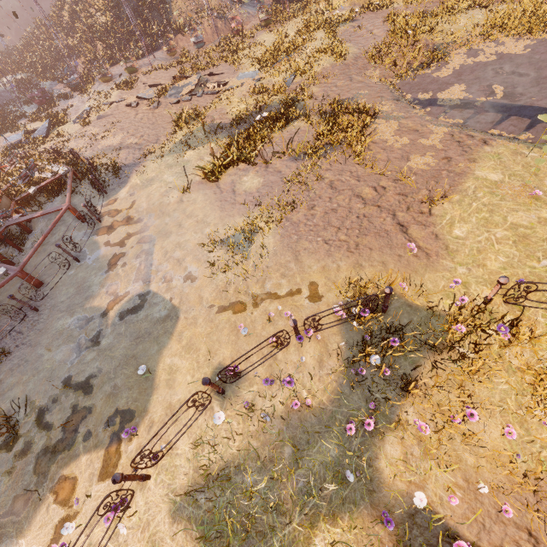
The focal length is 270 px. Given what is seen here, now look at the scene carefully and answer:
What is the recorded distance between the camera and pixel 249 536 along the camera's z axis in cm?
449

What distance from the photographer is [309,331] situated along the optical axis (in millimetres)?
5840

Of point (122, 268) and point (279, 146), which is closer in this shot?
point (122, 268)

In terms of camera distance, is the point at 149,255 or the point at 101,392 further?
the point at 149,255

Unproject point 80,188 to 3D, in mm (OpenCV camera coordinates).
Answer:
(-8880, -3918, 12602)

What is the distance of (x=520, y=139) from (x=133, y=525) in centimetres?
1438

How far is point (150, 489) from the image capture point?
514 cm

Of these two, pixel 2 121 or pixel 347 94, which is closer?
pixel 347 94

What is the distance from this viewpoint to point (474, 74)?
466 inches

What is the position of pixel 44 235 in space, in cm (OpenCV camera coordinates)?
(-805, -134, 963)

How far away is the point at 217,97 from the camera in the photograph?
626 inches

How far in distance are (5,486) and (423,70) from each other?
20.4 m

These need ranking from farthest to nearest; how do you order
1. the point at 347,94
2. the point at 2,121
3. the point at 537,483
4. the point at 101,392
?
the point at 2,121, the point at 347,94, the point at 101,392, the point at 537,483

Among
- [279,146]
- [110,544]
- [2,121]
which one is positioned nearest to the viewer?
[110,544]

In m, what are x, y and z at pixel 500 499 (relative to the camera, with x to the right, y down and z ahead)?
(3.44, 3.42, 4.14)

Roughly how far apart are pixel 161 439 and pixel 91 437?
1.79m

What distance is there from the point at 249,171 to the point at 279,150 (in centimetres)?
152

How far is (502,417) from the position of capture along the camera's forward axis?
4582 mm

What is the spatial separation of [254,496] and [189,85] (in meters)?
21.3

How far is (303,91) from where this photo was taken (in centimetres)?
1327

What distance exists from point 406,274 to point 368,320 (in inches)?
59.2

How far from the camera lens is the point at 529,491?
4074 millimetres

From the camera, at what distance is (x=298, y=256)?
7.62 metres
